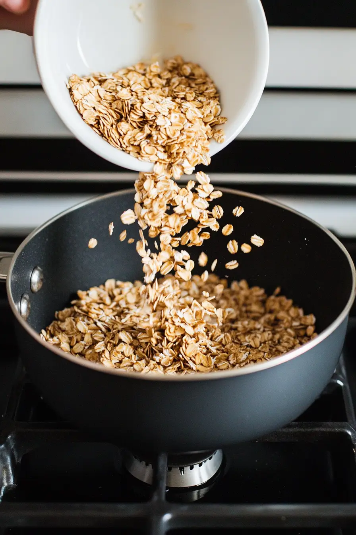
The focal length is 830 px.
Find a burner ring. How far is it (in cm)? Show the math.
Pixel: (178, 469)
Edge pixels: (126, 469), (219, 467)
Size in the image = √((219 - 126)² + (469 - 467)²) = 93 px
Real size ≈ 6.0 cm
Distance from the camera = focal length · real size / size in the image = 830 · 6.0 / 93 = 53.5 cm
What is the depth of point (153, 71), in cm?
57.9
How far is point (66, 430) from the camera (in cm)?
53.5
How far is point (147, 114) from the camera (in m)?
0.55
